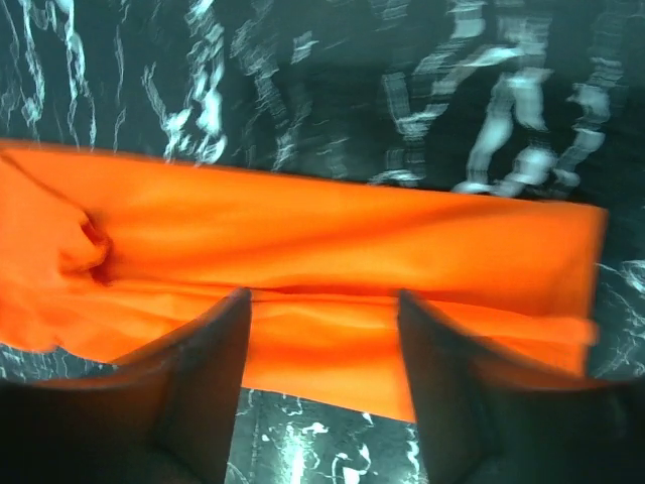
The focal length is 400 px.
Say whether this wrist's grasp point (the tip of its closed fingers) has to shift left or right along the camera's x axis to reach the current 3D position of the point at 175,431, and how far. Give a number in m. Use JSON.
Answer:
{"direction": "left", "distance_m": 0.027}

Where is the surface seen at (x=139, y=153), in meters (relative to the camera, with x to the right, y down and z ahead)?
(-0.153, -0.076, 0.320)

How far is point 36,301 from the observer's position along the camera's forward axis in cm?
37.9

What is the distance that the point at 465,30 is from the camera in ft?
0.73

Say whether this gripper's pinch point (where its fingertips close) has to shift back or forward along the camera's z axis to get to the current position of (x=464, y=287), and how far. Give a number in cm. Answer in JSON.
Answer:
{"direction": "forward", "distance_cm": 9.2}

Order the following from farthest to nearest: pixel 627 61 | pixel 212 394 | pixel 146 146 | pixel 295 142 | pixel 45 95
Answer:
pixel 45 95 → pixel 146 146 → pixel 295 142 → pixel 627 61 → pixel 212 394

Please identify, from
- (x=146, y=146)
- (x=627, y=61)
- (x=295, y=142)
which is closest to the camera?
(x=627, y=61)

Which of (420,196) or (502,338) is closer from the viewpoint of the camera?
(502,338)

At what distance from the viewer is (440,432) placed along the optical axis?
91mm

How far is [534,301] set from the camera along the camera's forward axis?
228 mm

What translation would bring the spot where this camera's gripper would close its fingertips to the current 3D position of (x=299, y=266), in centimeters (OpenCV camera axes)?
(-1.7, -0.5, 13.2)

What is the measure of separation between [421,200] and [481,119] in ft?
0.19

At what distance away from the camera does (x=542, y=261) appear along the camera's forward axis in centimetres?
22.3

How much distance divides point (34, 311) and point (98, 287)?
0.349ft

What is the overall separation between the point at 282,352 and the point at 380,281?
98 millimetres

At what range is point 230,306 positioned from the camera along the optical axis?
0.12 m

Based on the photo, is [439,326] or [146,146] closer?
[439,326]

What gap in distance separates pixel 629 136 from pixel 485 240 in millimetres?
90

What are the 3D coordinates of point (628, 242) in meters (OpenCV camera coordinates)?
(0.168, -0.002, 0.217)

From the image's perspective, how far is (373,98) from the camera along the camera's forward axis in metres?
0.25

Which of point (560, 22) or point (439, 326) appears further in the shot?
point (560, 22)

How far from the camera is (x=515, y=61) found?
0.22 meters

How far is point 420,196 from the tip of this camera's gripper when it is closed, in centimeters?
12.8

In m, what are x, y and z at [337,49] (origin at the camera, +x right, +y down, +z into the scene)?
(0.007, -0.125, 0.249)

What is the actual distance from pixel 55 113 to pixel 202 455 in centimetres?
36.8

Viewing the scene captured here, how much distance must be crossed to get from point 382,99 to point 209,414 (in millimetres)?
211

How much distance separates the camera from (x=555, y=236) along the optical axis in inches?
8.63
